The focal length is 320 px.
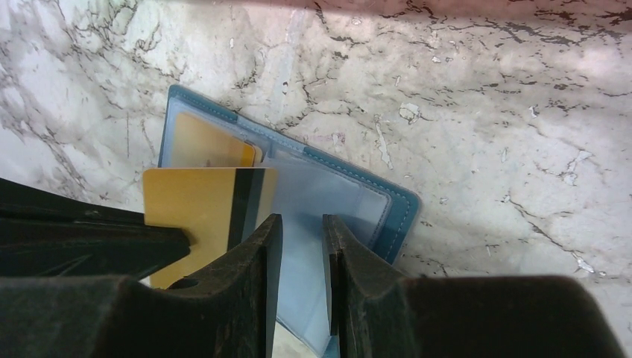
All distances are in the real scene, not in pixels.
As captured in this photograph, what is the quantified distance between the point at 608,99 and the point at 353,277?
0.318ft

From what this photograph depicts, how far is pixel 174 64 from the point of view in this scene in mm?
190

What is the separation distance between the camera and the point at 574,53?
0.101 meters

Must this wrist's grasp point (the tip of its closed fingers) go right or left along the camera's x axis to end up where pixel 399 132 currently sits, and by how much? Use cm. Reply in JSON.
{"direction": "right", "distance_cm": 4.0}

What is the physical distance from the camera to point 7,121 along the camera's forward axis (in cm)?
32.7

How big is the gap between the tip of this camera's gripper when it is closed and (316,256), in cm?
2.4

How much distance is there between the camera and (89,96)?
9.55 inches

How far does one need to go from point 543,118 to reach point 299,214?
0.355ft

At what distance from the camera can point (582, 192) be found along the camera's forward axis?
106 millimetres

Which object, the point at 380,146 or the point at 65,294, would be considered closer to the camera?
the point at 65,294

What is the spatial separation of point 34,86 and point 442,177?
0.348 metres

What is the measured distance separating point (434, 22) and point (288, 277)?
0.137 meters

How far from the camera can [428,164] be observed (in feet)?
0.424

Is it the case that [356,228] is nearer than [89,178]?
Yes

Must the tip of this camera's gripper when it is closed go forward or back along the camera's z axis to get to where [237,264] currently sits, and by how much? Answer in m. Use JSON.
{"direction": "back", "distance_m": 0.062}

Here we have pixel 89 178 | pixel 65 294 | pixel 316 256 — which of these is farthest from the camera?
pixel 89 178

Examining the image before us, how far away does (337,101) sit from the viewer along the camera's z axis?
0.471 feet

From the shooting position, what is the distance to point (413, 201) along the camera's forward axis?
0.135 m

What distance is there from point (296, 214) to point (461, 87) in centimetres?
9.3

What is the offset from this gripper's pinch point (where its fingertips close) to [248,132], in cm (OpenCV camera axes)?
(-3.0, -4.4, 2.0)

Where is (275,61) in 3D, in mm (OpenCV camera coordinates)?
(-21, -58, 155)

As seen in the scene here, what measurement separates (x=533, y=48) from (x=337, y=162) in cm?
8.4

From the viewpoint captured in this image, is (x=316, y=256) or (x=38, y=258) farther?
(x=316, y=256)

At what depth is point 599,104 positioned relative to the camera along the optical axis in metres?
0.100

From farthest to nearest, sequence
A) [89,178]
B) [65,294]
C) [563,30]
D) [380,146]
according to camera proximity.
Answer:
[89,178], [380,146], [563,30], [65,294]

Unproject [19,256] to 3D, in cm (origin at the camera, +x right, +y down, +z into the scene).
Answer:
(-10.4, 2.6, 11.0)

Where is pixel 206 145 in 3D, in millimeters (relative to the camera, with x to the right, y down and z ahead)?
(-63, -20, 183)
